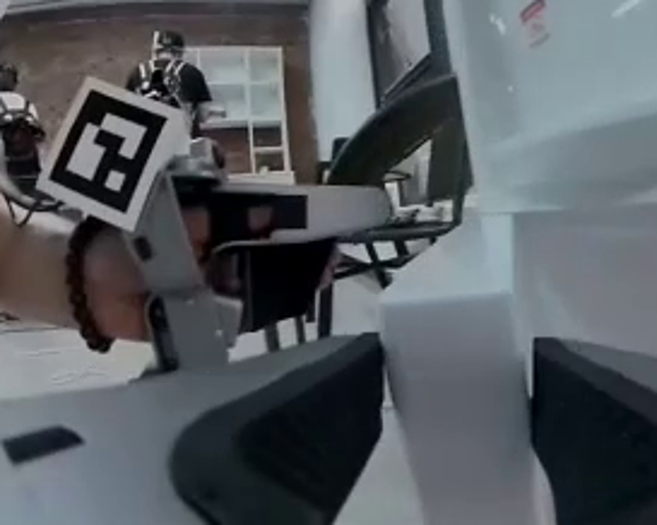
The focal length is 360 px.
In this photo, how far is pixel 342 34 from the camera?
221.9cm

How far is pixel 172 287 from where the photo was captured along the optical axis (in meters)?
0.193

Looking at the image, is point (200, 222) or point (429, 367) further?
point (200, 222)

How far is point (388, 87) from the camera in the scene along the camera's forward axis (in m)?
2.185

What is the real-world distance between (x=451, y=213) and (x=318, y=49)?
9.044ft

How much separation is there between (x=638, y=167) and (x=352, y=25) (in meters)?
2.600

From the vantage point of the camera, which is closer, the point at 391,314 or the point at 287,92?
the point at 391,314

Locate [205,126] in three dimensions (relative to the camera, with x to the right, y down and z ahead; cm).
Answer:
(-108.2, -108.4, 304.6)

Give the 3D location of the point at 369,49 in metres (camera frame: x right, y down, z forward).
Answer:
(0.207, -1.454, 2.250)

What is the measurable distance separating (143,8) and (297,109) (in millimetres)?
1794

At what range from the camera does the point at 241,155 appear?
10.225ft

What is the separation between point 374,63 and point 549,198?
7.934ft

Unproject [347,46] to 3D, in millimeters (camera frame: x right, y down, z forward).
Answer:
(53, -1442, 2233)

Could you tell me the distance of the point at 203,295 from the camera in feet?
0.639

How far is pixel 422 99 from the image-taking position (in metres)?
0.495

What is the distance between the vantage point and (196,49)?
294.0cm

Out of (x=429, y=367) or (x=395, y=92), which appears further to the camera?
(x=395, y=92)

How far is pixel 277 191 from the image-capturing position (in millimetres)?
186

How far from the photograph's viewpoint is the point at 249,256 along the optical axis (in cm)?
22.0

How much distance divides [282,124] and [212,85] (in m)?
0.687

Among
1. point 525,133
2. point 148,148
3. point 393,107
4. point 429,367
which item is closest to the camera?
point 429,367

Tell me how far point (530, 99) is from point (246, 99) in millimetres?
3164

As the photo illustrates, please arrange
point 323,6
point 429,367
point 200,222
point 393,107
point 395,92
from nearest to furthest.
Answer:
point 429,367 < point 200,222 < point 393,107 < point 395,92 < point 323,6
